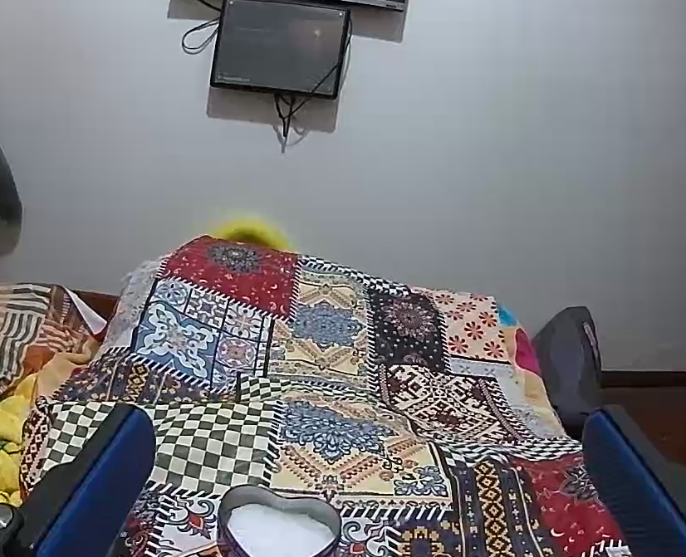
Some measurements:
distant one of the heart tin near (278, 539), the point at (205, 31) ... The point at (205, 31).
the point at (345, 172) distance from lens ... 1.6 metres.
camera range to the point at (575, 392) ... 1.5 metres.
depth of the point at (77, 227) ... 1.6 metres.
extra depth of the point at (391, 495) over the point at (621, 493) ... 0.3 metres.
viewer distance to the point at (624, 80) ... 1.5 metres.
